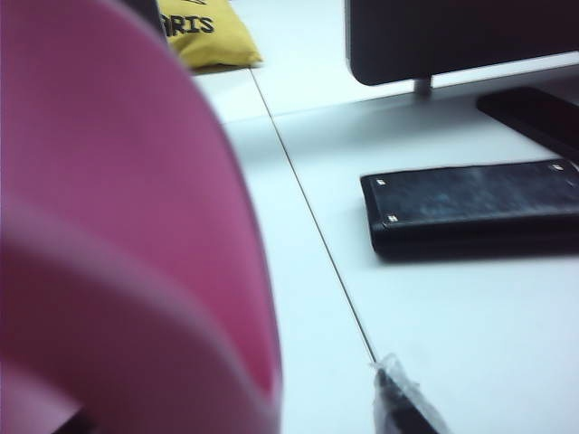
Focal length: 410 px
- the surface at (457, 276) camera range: 28 centimetres
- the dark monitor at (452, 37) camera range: 49 centimetres
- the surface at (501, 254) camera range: 30 centimetres
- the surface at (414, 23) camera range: 47 centimetres
